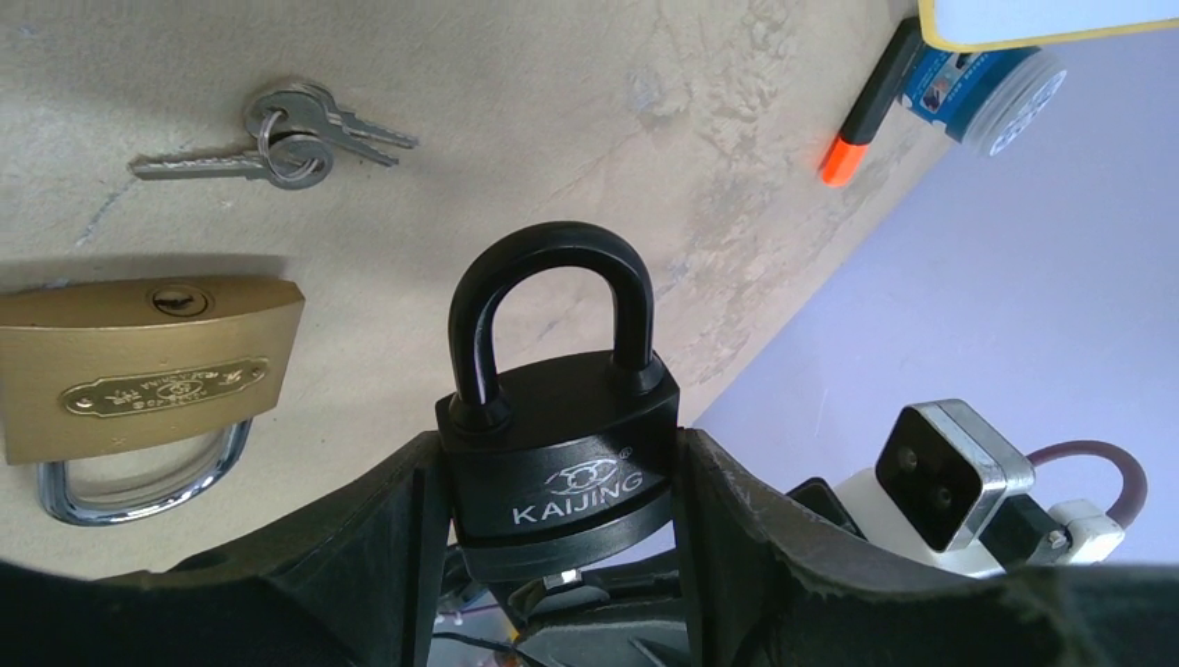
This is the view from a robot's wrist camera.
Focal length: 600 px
- So how far away from us is the black metal padlock in this picture?
- Approx. 0.122 m.
- Jaw opening for the black metal padlock?
- Approx. 0.053 m.
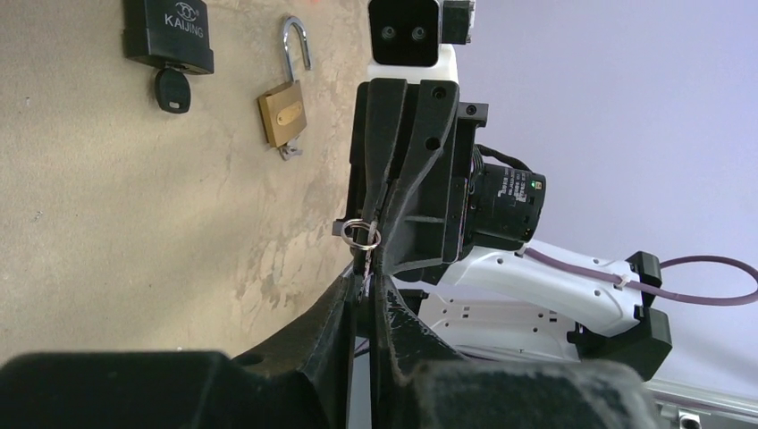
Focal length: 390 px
- So how far away from us is the black padlock in this picture?
- Approx. 0.238 m.
- Jaw opening for the black key?
- Approx. 0.025 m.
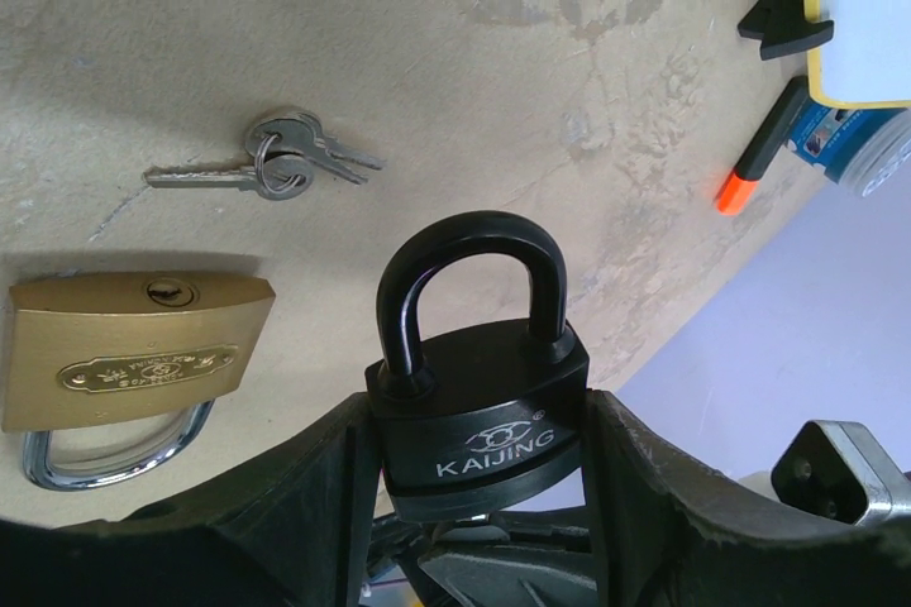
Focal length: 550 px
- So how far away from us is the black padlock in this picture?
- Approx. 0.126 m.
- Jaw opening for the black padlock?
- Approx. 0.055 m.
